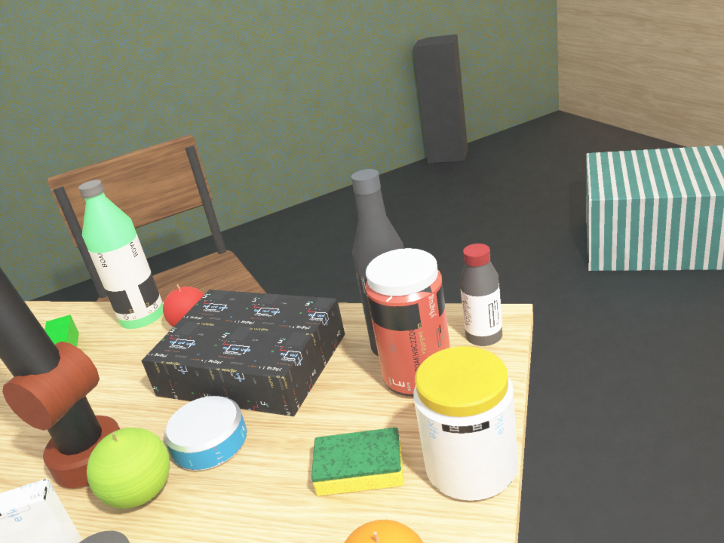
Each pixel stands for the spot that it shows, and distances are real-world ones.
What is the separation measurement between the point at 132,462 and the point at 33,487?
0.284 feet

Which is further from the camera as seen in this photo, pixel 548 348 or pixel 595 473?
pixel 548 348

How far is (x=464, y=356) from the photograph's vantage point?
24.48 inches

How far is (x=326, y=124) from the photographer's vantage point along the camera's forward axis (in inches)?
135.81

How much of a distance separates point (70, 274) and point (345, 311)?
8.497 ft

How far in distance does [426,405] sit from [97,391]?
485 millimetres

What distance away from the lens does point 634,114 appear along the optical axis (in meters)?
3.59

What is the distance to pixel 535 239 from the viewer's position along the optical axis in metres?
2.83

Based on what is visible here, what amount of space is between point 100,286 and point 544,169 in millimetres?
2264

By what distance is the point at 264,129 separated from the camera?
10.852 ft

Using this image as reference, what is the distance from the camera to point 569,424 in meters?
1.92

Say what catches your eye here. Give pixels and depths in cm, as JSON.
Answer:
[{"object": "bottle", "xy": [480, 297], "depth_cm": 78.4}, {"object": "can", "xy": [205, 433], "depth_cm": 71.6}]

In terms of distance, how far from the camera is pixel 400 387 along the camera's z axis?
75.3 centimetres

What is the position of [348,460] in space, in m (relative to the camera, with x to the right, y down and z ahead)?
(-0.013, 0.184, 0.661)

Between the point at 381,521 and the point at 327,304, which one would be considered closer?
the point at 381,521

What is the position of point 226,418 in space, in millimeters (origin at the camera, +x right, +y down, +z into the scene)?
(-146, 159, 730)

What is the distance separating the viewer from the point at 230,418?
28.74 inches

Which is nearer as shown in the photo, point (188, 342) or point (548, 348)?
point (188, 342)
